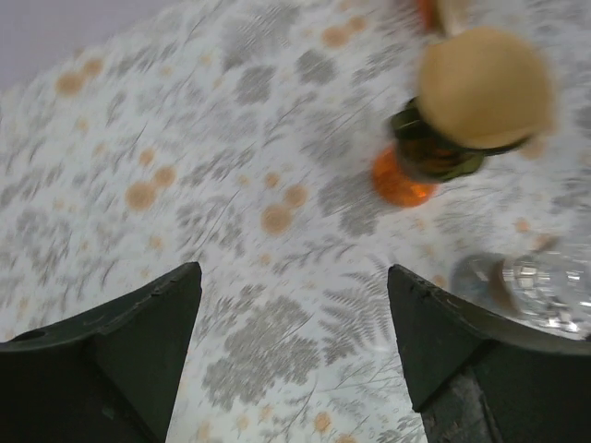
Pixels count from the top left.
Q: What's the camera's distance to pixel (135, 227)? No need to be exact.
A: 47 cm from the camera.
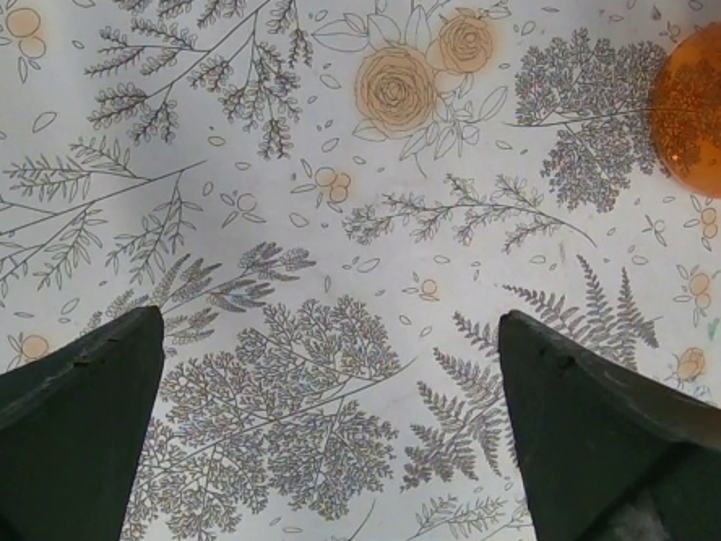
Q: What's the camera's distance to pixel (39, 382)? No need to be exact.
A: 10 cm from the camera.
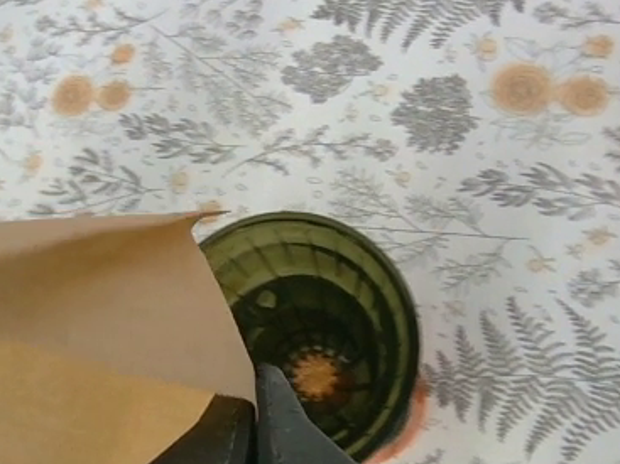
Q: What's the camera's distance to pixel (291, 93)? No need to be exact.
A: 52 cm from the camera.
